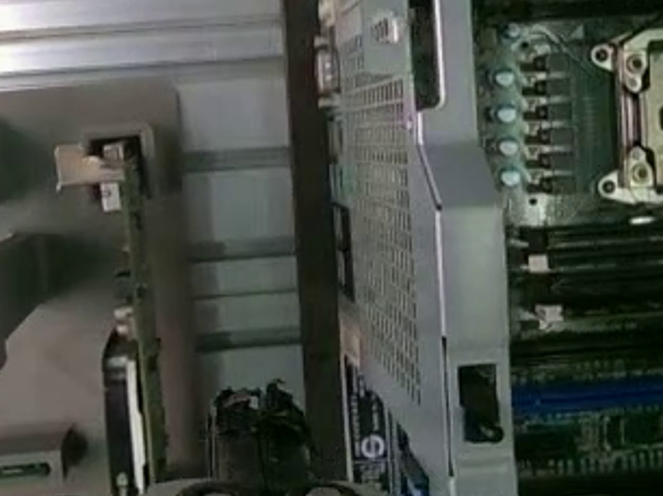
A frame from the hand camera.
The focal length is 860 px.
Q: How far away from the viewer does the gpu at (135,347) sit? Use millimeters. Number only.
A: 304
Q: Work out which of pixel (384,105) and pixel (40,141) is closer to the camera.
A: pixel (384,105)
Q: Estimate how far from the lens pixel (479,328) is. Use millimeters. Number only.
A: 220
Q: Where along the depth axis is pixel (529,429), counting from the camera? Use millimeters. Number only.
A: 389
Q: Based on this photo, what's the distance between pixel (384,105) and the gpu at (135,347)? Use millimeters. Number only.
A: 125
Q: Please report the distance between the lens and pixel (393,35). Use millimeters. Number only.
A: 223
